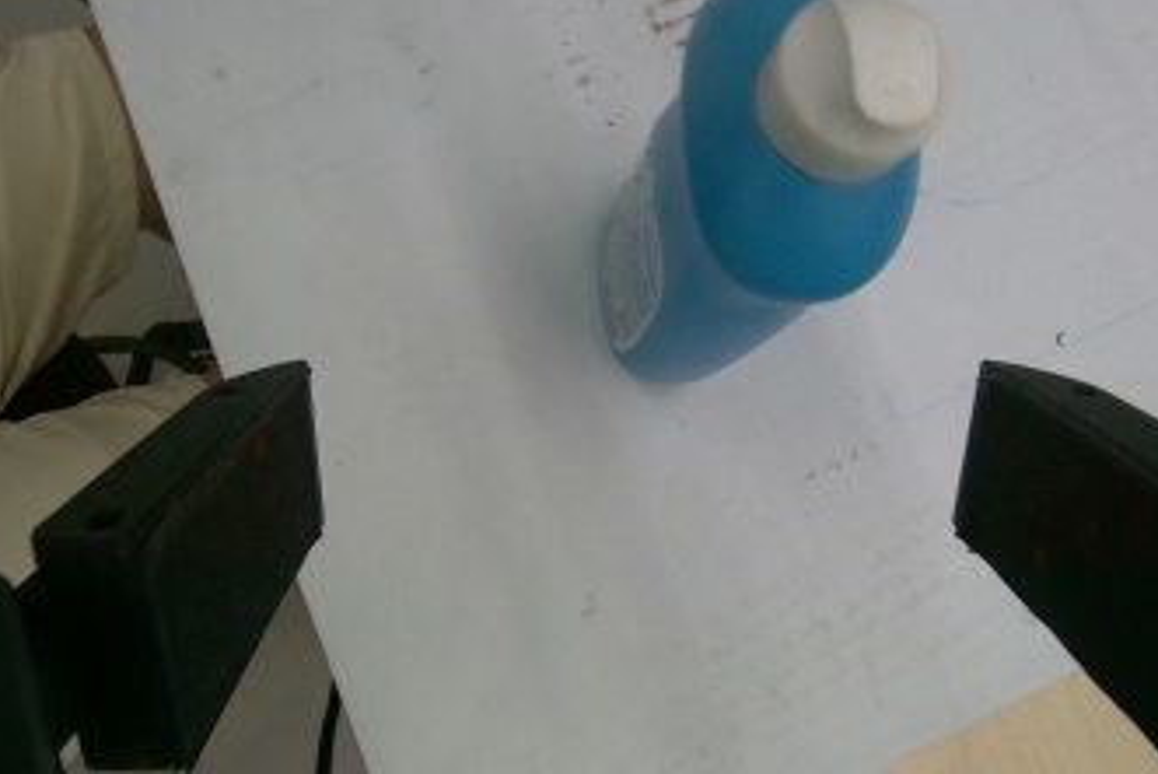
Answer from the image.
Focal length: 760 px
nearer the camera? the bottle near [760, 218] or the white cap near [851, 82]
white cap
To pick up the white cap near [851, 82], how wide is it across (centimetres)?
3.0
